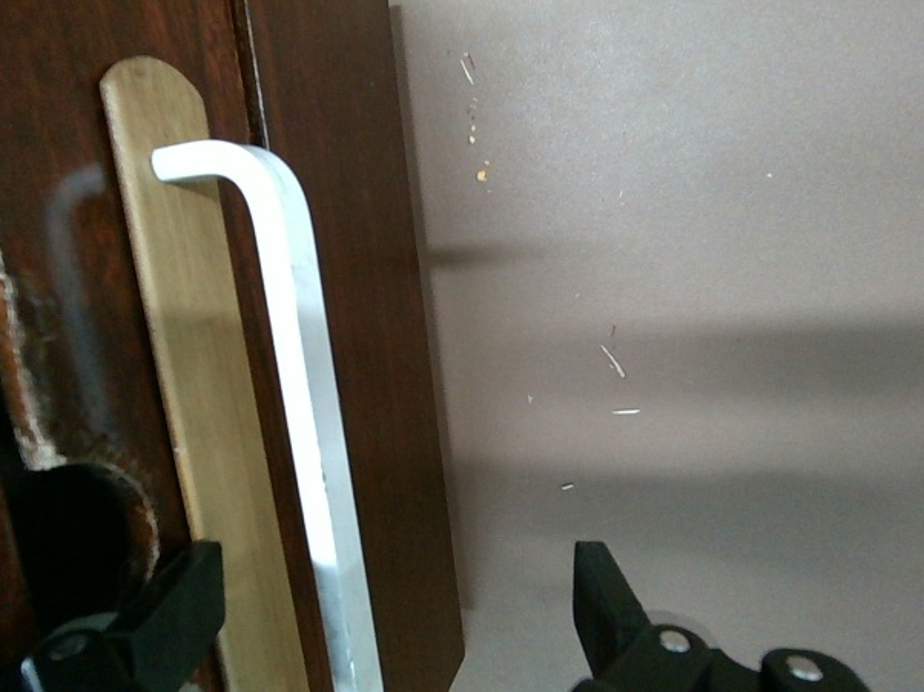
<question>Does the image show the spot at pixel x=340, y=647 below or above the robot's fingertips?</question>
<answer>below</answer>
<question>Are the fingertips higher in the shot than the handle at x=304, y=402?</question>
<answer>no</answer>
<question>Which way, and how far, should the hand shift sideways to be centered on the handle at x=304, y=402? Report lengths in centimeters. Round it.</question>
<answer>left by 2 centimeters</answer>
